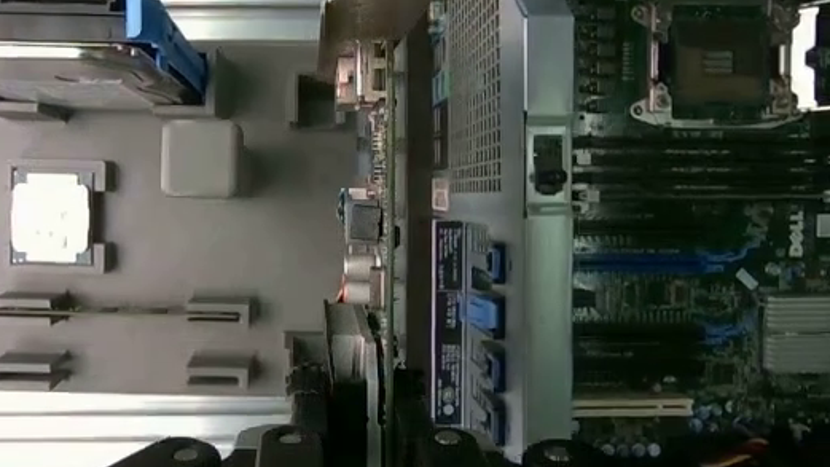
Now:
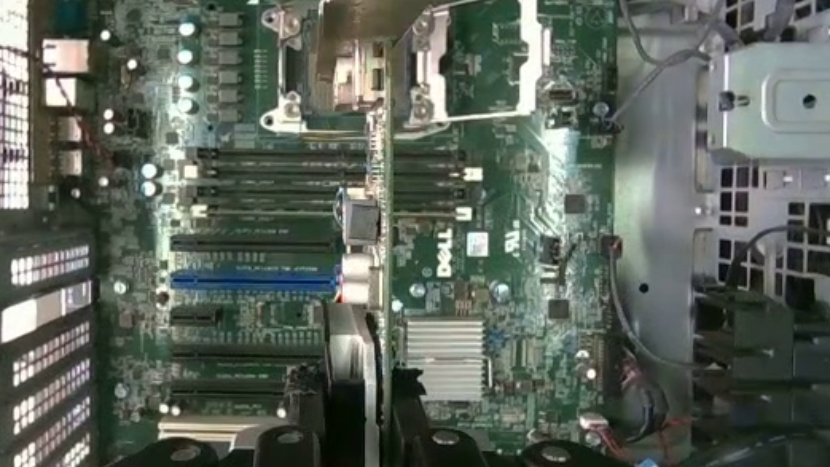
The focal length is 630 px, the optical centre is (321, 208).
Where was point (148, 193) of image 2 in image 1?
hidden
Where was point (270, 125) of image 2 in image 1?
[638, 114]
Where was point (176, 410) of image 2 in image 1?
hidden
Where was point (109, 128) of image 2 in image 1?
hidden
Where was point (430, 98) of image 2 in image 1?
[792, 89]
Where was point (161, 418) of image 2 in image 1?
hidden
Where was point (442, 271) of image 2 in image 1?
[794, 251]
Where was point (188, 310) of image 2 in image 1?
hidden
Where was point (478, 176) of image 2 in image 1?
out of view
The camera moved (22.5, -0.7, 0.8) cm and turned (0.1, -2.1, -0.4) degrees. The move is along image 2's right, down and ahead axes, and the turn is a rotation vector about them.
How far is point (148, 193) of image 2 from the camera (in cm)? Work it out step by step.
In image 1: hidden, so can't triangulate
Depth ≈ 34.1 cm
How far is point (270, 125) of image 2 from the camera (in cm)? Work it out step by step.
In image 1: (638, 114)
Lens distortion: small
Corrected for the turn = (638, 114) rotated by (-0.1, 2.1, 0.4) degrees = (668, 116)
Shift in x = 668 - 270 = 398 px
Pixels from centre = 668 - 321 = 347 px
Depth = (focal length × move right - pixels from centre × move ahead) / shift = (630 × 22.5 - 347 × 0.8) / 398 = (14175 - 277.6) / 398 = 13897.4 / 398 = 34.9 cm
